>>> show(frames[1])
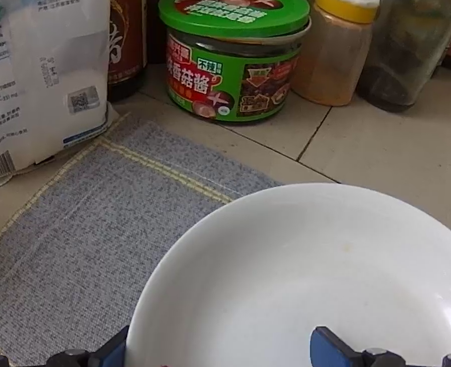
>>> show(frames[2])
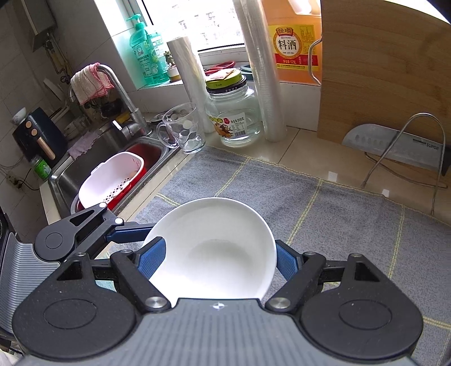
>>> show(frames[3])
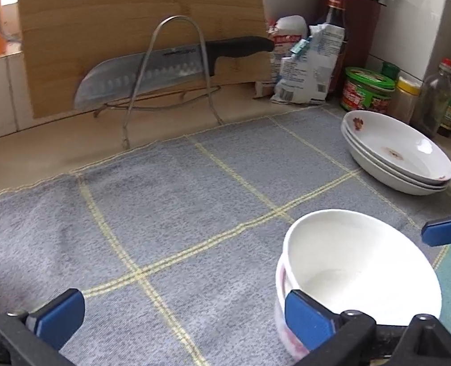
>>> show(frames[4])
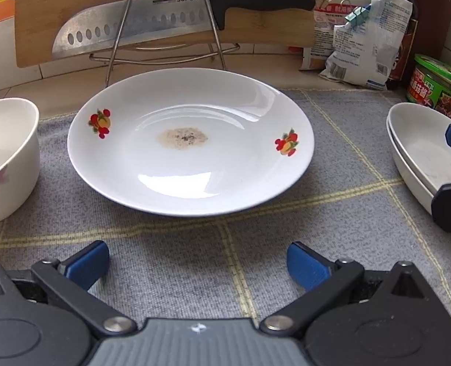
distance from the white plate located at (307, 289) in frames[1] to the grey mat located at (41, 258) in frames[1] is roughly 14 cm
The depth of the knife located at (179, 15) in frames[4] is 23 cm.
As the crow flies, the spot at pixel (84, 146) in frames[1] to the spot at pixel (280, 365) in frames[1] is 18 cm.
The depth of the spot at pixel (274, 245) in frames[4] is 16 cm.
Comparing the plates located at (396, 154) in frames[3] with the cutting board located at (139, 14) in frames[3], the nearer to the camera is the cutting board.
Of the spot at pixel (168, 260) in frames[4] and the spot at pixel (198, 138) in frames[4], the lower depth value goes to the spot at pixel (168, 260) in frames[4].
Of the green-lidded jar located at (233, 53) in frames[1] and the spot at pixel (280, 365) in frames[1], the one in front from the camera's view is the spot at pixel (280, 365) in frames[1].
